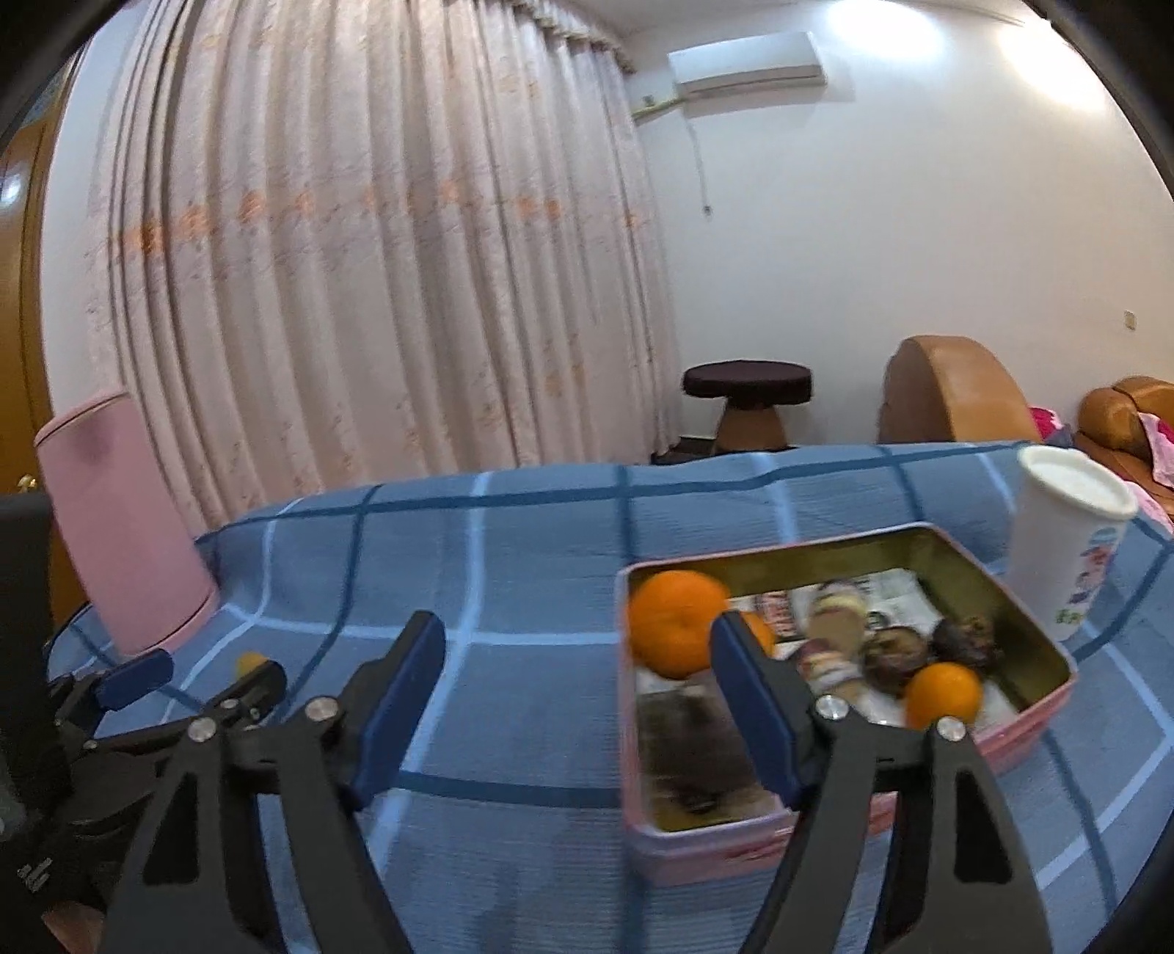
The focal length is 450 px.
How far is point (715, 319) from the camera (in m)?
2.258
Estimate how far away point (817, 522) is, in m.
0.264
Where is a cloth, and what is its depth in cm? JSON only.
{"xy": [495, 846], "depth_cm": 13.7}
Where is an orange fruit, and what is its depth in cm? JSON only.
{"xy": [674, 610], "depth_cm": 17.3}
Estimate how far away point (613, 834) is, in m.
0.139
